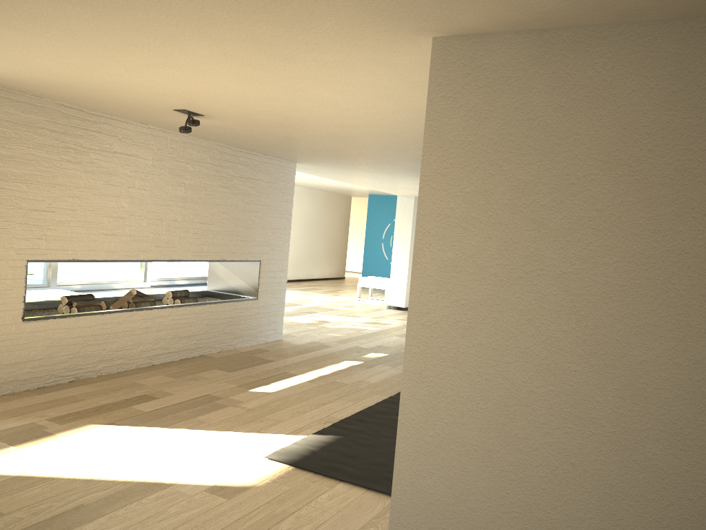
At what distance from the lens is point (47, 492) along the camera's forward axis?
267cm

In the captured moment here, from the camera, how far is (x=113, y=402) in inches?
158

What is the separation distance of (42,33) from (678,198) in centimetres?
247

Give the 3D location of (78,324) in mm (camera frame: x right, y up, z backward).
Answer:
(-1983, -483, -4423)

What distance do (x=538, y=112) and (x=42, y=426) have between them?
124 inches

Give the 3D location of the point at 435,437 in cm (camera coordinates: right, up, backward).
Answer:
(29, -63, -214)

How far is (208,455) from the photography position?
325 centimetres

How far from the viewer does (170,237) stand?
5.14m

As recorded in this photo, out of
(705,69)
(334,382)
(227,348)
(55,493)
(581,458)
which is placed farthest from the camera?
(227,348)

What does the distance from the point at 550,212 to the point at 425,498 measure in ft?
3.54

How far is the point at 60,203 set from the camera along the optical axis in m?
4.20

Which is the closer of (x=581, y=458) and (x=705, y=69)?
(x=705, y=69)

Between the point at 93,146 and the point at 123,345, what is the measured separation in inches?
60.8

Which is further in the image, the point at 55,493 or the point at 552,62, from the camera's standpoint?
the point at 55,493

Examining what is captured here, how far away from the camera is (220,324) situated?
5830 millimetres

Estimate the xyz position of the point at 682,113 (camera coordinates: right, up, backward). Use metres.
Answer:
(0.97, 0.42, -1.79)

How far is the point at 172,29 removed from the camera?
2.32 m

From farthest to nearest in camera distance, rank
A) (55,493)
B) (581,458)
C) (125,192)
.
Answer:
(125,192) → (55,493) → (581,458)

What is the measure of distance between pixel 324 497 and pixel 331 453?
54 centimetres

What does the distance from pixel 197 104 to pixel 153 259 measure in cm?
167

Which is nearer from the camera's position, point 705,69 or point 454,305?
point 705,69

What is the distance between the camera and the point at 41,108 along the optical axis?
4010 millimetres

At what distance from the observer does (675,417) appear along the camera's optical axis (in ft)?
5.89
